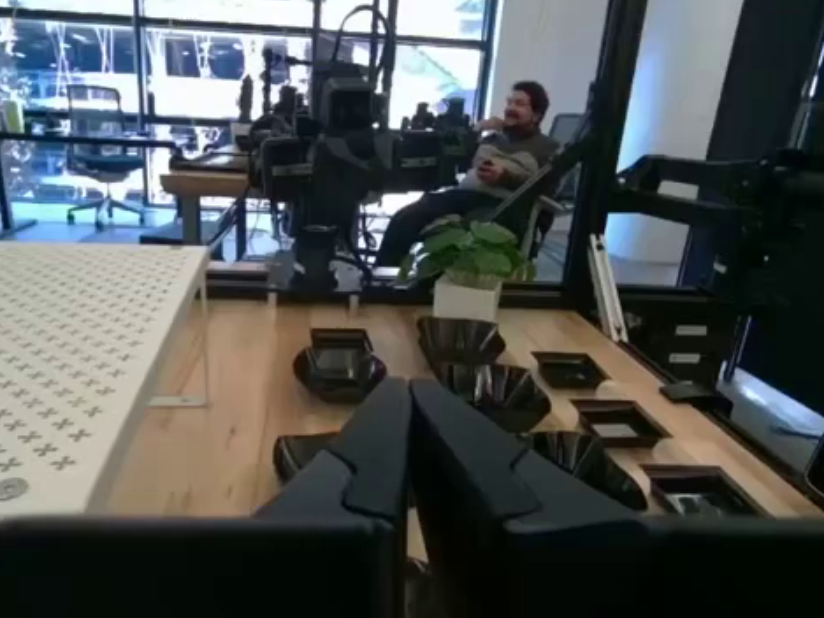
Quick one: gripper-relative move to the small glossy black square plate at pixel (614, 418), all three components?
Getting the fingertips onto the small glossy black square plate at pixel (614, 418) requires moving 21.2 cm right, 20.5 cm down and 33.8 cm forward.
